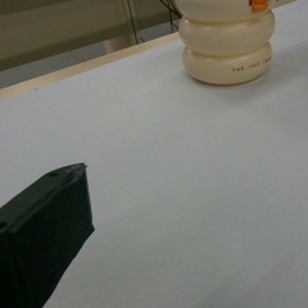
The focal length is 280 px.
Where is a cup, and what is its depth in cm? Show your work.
Position in the image: (228, 44)
Edge pixels: (184, 42), (268, 42)
Span in pixels = 268 - 184 = 84 px
Physical span ≈ 9.0 cm
Distance = focal length · physical span / span in pixels = 280 · 9.0 / 84 = 30.0 cm
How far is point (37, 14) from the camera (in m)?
1.36
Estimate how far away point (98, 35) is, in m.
1.56
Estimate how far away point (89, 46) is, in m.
1.56
